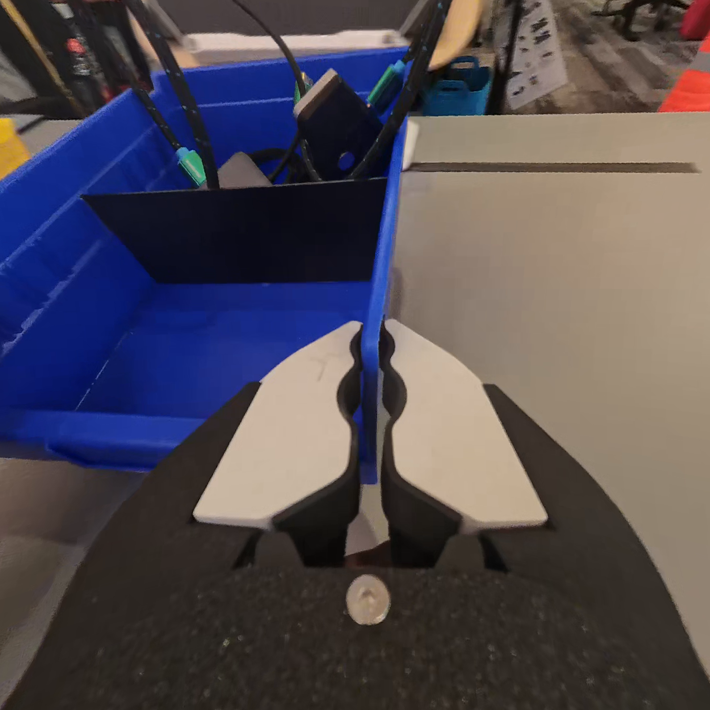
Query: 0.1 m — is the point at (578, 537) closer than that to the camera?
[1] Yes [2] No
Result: [1] Yes
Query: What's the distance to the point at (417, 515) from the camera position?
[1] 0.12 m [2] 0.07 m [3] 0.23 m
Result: [2] 0.07 m
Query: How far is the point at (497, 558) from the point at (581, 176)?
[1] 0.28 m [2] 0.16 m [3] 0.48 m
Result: [3] 0.48 m
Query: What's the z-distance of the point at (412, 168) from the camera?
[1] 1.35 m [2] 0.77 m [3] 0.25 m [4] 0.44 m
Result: [4] 0.44 m
